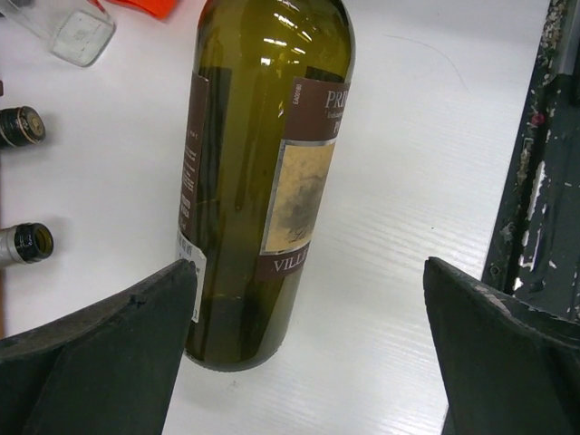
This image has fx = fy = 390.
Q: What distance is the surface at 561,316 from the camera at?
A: About 0.255 metres.
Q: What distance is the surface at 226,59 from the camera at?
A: About 0.163 metres.
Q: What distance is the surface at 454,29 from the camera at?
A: About 0.318 metres.
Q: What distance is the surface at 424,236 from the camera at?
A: About 0.282 metres.
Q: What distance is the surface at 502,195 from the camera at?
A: About 0.283 metres.
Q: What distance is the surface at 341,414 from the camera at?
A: About 0.262 metres.
